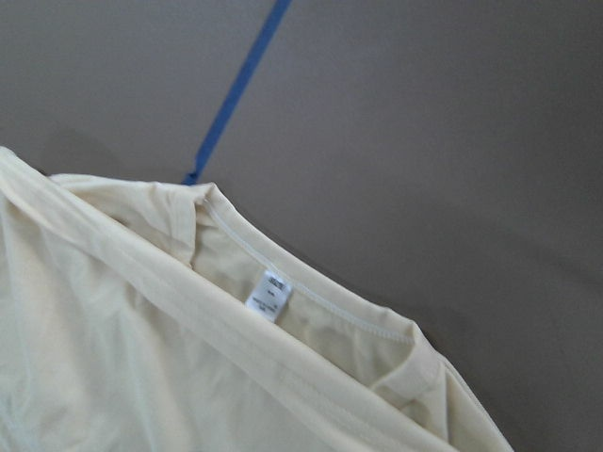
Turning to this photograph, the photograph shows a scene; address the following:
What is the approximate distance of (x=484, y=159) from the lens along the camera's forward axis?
0.22 m

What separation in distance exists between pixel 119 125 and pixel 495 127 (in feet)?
0.79

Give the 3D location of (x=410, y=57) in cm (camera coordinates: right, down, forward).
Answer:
(5.8, -9.0, 23.6)

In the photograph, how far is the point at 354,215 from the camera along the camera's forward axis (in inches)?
9.61

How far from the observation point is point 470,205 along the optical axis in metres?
0.22

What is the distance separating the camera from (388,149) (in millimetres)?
239

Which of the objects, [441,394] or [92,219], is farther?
[92,219]

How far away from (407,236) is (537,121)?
0.279 feet

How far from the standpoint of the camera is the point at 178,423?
0.28 m

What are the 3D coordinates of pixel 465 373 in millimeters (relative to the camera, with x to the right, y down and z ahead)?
(83, 76, 222)

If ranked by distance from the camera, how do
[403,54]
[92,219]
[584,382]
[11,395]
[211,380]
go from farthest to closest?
[11,395]
[92,219]
[211,380]
[403,54]
[584,382]

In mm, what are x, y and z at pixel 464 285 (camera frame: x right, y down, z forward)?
(83, 31, 224)

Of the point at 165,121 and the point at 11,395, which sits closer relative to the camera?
the point at 165,121

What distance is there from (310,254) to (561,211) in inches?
5.11

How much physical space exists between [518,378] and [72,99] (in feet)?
1.11

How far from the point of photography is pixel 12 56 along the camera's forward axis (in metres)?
0.34

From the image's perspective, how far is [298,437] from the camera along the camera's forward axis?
0.815ft

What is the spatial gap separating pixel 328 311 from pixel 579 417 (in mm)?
130

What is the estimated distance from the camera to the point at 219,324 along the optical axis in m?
0.26

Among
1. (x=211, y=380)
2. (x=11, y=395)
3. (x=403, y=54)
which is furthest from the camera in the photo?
(x=11, y=395)

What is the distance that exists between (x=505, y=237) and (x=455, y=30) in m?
0.11

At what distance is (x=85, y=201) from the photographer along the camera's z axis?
300 mm

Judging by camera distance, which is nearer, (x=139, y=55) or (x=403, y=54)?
(x=403, y=54)
